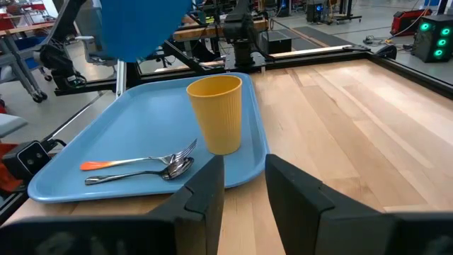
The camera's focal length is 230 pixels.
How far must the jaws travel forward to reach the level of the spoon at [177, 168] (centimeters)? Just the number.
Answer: 18.5
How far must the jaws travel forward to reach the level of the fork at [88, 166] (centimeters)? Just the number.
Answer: 23.1
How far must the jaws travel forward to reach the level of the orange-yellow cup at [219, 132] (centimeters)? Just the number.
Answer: 21.8
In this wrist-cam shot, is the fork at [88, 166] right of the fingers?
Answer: No
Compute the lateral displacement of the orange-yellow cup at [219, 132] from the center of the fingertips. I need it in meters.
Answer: 0.020 left
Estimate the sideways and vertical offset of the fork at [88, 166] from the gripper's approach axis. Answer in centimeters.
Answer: 23.5 left; 13.4 down
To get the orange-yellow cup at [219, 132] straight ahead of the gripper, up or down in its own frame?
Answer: down
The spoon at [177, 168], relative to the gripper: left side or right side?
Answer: left
